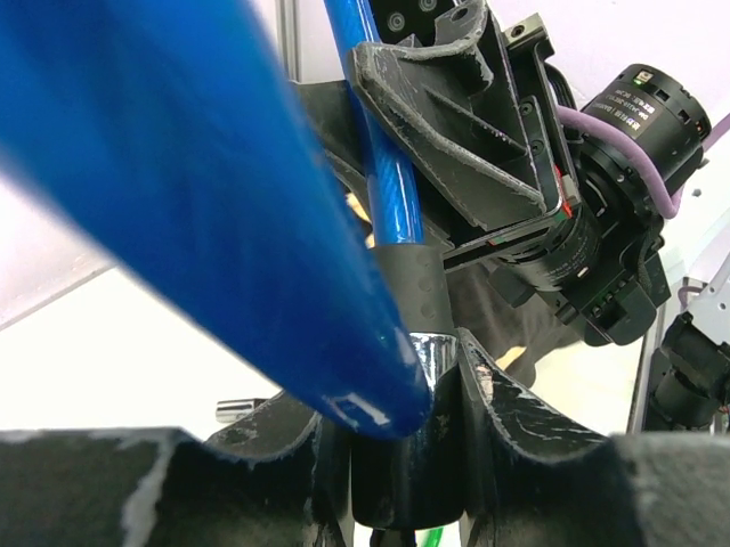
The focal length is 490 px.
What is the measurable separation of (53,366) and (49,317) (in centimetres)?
9.0

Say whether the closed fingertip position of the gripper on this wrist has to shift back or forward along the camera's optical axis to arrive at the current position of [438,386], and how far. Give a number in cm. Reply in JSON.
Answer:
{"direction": "back", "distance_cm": 4.8}

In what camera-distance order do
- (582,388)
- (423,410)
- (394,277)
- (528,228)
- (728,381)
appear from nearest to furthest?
(423,410) → (394,277) → (528,228) → (728,381) → (582,388)

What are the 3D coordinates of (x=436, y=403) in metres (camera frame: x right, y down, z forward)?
(0.013, 0.024, 0.089)

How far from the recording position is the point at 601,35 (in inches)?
25.34

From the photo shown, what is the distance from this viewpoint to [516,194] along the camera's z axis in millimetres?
149

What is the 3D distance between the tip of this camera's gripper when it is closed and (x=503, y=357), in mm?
373

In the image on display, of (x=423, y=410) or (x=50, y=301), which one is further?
(x=50, y=301)

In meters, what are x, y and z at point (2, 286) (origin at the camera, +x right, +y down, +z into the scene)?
(-0.443, 0.016, 0.650)

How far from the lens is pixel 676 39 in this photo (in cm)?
59.9

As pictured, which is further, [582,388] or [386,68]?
[582,388]

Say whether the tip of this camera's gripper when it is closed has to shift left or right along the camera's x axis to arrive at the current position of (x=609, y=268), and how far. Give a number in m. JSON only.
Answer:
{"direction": "right", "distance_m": 0.122}

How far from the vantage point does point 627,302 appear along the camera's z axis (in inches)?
10.27

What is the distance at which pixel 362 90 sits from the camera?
0.11 m

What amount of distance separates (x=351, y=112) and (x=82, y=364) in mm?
586

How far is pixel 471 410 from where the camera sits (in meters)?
0.09

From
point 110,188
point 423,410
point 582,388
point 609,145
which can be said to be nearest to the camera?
point 110,188

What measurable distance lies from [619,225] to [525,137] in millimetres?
129

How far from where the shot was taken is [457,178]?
13.9 centimetres

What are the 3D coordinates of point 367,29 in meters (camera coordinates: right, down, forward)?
(0.001, -0.067, 0.135)

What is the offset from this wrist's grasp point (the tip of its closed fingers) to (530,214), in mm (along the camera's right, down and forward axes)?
(41, -38, 9)

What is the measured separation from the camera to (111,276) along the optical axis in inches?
28.34

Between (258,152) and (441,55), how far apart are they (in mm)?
128

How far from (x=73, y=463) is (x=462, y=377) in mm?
78

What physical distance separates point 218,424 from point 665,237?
45.6cm

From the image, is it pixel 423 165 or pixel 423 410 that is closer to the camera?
pixel 423 410

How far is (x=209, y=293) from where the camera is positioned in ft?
0.15
